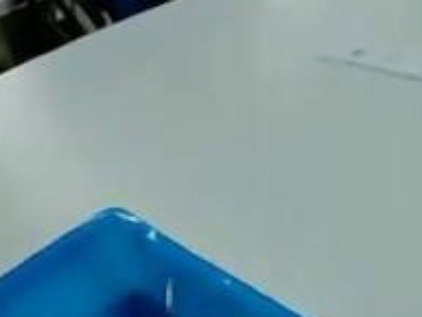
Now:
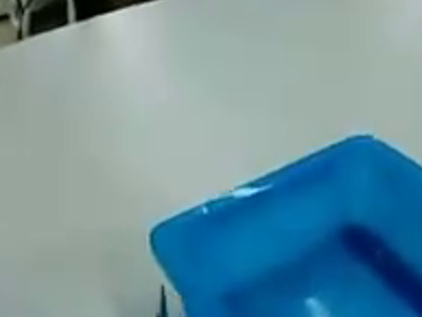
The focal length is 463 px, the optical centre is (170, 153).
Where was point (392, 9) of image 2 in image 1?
[220, 40]
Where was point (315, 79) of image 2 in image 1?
[127, 136]
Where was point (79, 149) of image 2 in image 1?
out of view
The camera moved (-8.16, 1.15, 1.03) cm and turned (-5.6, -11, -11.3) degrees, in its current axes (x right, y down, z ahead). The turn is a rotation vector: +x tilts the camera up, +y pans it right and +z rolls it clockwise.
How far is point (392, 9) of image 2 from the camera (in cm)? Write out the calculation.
Same point in image 1: (220, 40)
Lens distortion: too large to triangulate
Depth by eye ≈ 52.5 cm
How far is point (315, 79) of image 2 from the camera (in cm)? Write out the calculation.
Same point in image 1: (127, 136)
Lens distortion: too large to triangulate
Depth by eye ≈ 39.0 cm
